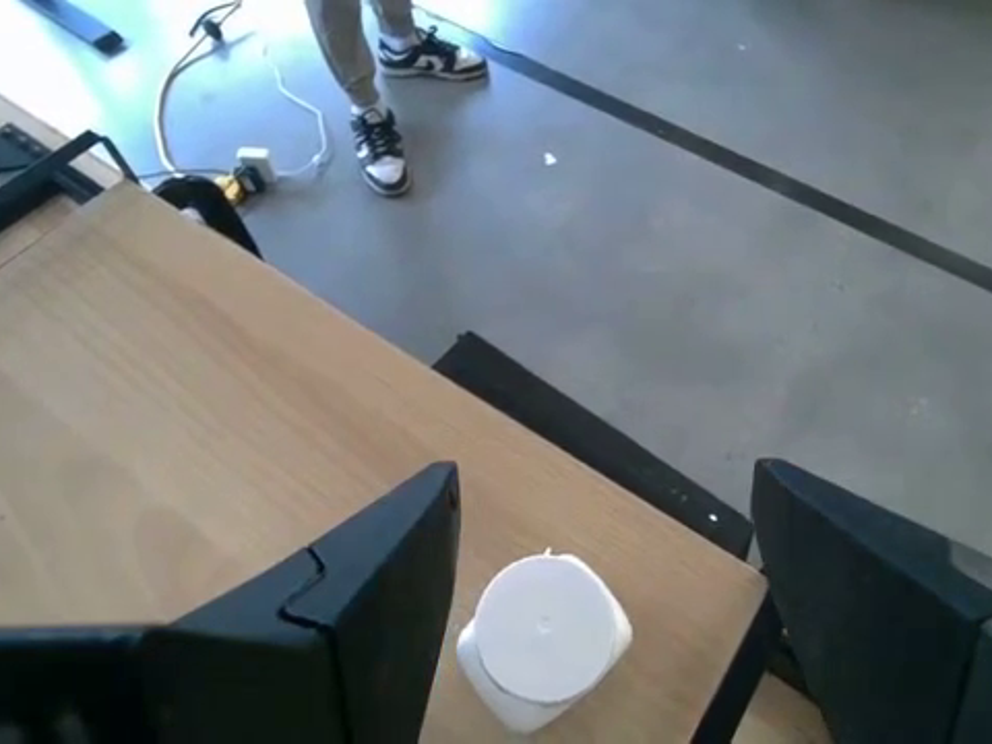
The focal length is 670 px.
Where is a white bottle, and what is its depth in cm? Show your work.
Pixel: (546, 637)
Opposite edges: (494, 579), (584, 693)
Size in pixels = √((584 − 494)² + (693 − 579)²) = 145 px
Physical size ≈ 3.8 cm
Distance from the camera = focal length × physical size / size in pixels = 670 × 3.8 / 145 = 17.6 cm
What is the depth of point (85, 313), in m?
0.325
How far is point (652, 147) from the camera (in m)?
1.742
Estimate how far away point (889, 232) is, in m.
1.633
